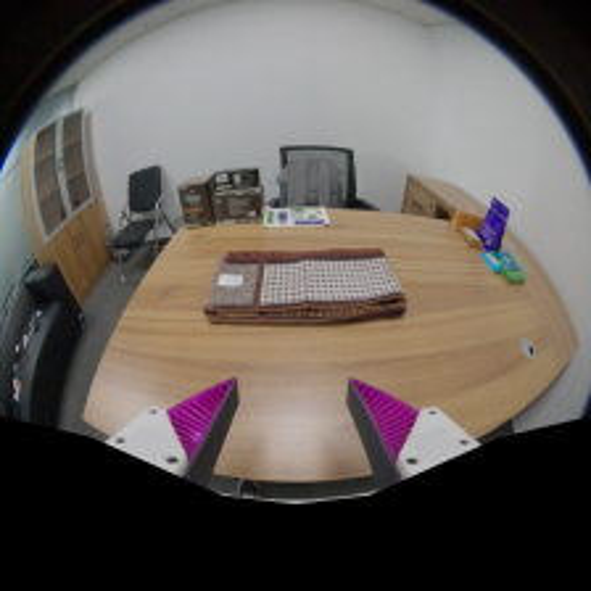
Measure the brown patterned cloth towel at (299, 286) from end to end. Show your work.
Real span ≈ 35.7 cm
Edges: (211, 289), (396, 284)
Span in pixels = sqrt((396 - 211)^2 + (289 - 284)^2) = 185 px
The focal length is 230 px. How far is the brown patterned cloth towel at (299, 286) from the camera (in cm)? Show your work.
Distance = focal length * real span / span in pixels = 230 * 35.7 / 185 = 44.4 cm
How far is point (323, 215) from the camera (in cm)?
69.1
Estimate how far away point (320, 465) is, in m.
0.22
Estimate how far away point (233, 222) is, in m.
0.65
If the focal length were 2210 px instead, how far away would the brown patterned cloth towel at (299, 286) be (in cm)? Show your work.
Distance = focal length * real span / span in pixels = 2210 * 35.7 / 185 = 426.5 cm
